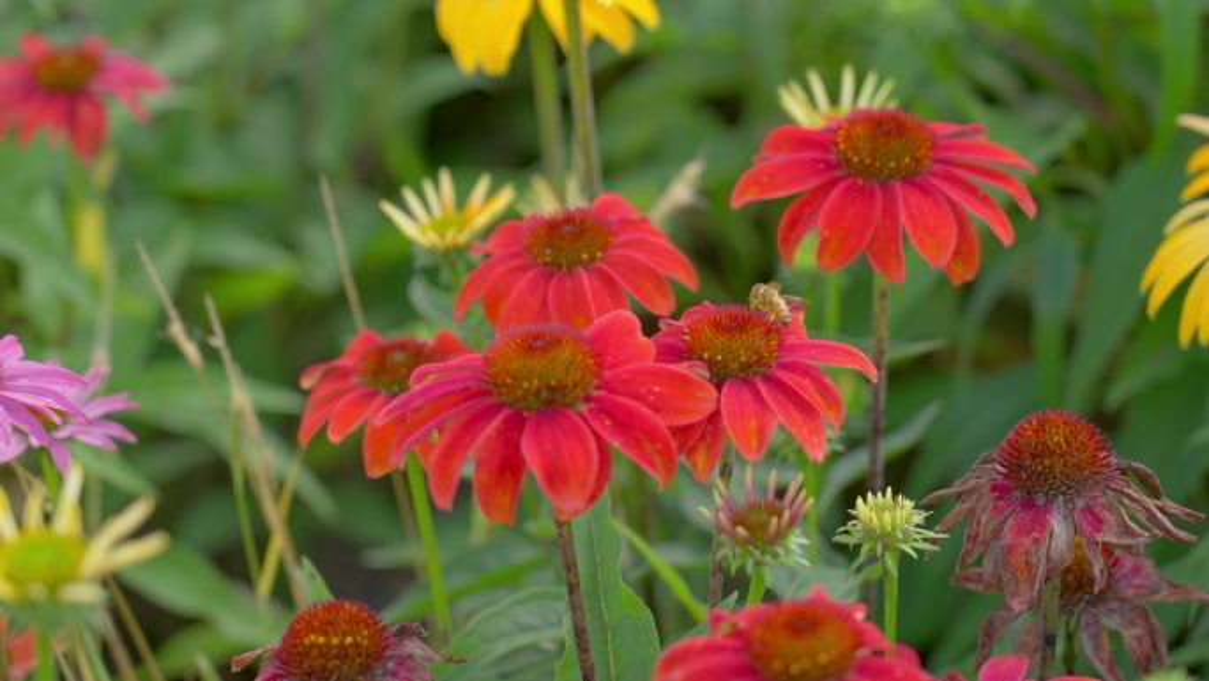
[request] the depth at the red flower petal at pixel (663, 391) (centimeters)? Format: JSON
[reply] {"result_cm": 67.6}
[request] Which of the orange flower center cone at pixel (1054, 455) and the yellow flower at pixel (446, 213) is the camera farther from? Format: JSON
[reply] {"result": "yellow flower"}
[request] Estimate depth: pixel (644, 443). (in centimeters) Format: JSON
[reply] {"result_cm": 66.5}
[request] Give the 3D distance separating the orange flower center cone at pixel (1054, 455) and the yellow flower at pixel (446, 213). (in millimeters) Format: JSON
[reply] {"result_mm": 267}
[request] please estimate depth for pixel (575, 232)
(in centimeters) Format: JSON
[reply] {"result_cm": 80.7}
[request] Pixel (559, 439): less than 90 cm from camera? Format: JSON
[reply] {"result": true}
